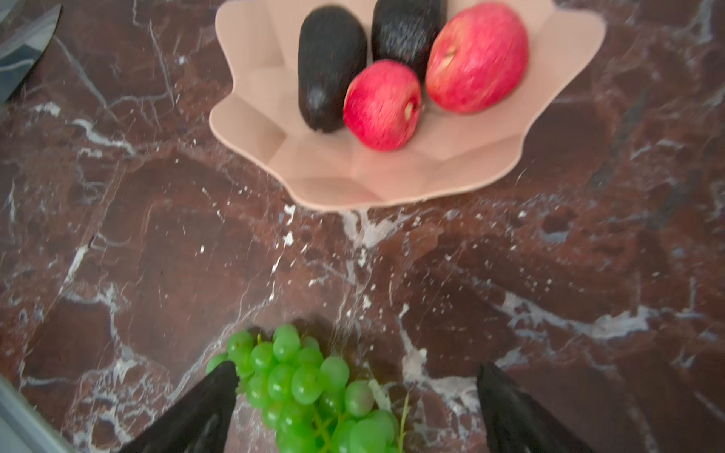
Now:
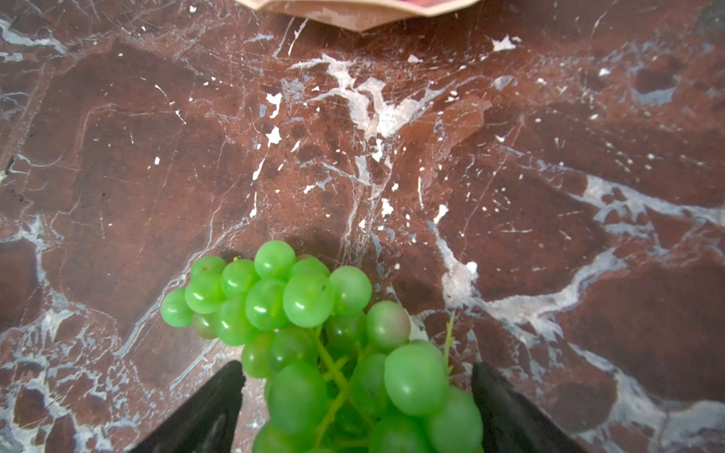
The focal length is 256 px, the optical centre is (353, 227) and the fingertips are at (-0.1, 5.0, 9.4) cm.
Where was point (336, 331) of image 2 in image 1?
[325, 400]
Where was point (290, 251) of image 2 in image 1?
[296, 340]
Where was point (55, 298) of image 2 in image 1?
[124, 350]
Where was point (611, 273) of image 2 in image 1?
[516, 365]
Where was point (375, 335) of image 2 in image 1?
[350, 407]
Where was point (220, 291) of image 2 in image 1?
[249, 364]
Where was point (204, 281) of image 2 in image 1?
[237, 355]
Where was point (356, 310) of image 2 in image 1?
[338, 389]
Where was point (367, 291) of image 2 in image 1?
[346, 375]
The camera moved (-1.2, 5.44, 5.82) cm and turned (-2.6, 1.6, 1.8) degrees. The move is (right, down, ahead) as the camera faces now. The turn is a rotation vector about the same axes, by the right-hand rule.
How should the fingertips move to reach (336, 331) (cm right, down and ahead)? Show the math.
Match in image 1: (325, 400)
Lens distortion: small, but non-square pixels can throw off triangulation
Depth by eye ~ 9.8 cm
Right of the camera ~ -0.6 cm
Down from the camera ~ 3.7 cm
From the fingertips = (right, down, depth) - fingertips = (-0.6, 3.7, 9.8) - (-0.1, 5.0, 9.4) = (-0.5, -1.3, 0.4) cm
Between the fingers? maybe
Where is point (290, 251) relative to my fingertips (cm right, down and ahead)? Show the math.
Match in image 1: (296, 340)
Lens distortion: small, but non-square pixels can throw off triangulation
Depth by eye ~ 11.4 cm
Right of the camera = (x - centre x) * depth / focal length = (290 - 353) * 11.4 / 256 = -2.8 cm
Down from the camera = (y - centre y) * depth / focal length = (251 - 227) * 11.4 / 256 = 1.1 cm
From the fingertips = (right, down, depth) - fingertips = (-2.8, 1.1, 11.4) - (-0.1, 5.0, 9.4) = (-2.7, -3.9, 2.0) cm
Between the fingers? no
